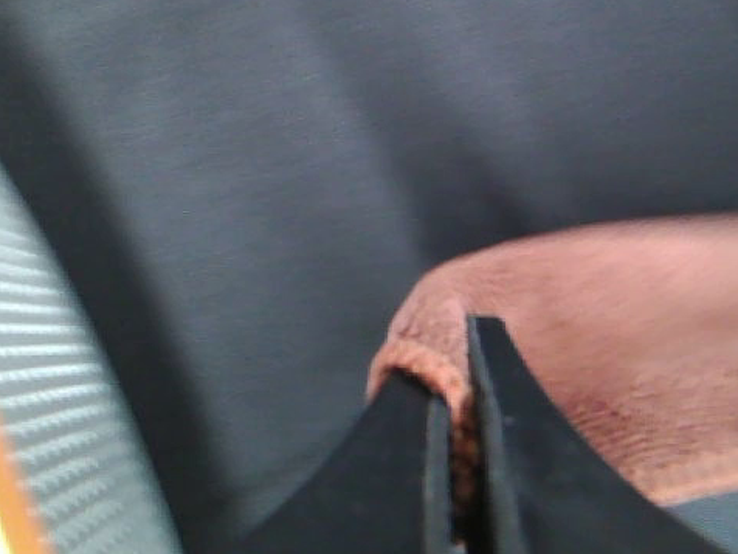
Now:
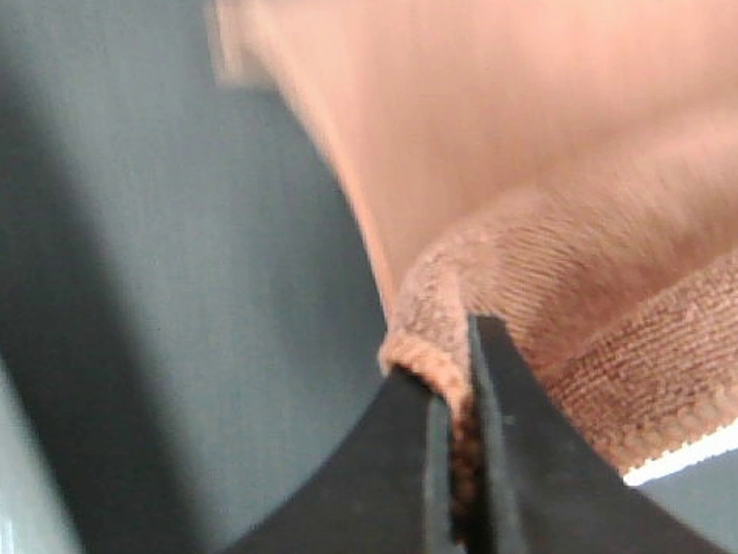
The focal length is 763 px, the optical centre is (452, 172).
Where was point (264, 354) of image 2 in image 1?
[204, 216]
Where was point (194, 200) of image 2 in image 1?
[154, 126]
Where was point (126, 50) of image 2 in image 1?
[104, 36]
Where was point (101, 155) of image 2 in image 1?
[92, 101]
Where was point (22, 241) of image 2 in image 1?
[43, 156]
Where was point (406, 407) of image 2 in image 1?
on the gripper
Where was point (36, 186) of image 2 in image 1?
[50, 122]
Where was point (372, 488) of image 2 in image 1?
on the gripper
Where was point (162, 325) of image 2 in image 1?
[137, 202]
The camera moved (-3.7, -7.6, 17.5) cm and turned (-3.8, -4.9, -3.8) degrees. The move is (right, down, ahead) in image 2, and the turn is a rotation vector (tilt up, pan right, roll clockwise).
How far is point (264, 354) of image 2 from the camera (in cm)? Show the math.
In image 1: (204, 216)
Lens distortion: small
Without the rotation = (204, 216) rotated by (3.8, 4.9, 3.8) degrees = (274, 151)
Shift in y = 151 − 354 = -203 px
Pixels from centre = 151 − 172 = -21 px
Depth = (focal length × move down − pixels from centre × move ahead) ÷ shift = (763 × (-7.6) − (-21) × 17.5) ÷ (-203) = (-5798.8 − (-367.5)) ÷ (-203) = -5431.3 ÷ (-203) = 26.8 cm
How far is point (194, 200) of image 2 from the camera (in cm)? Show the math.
In image 1: (154, 126)
Lens distortion: small
Without the rotation = (154, 126) rotated by (3.8, 4.9, 3.8) degrees = (230, 60)
Shift in y = 60 − 200 = -140 px
Pixels from centre = 60 − 172 = -112 px
Depth = (focal length × move down − pixels from centre × move ahead) ÷ shift = (763 × (-7.6) − (-112) × 17.5) ÷ (-140) = (-5798.8 − (-1960)) ÷ (-140) = -3838.8 ÷ (-140) = 27.4 cm
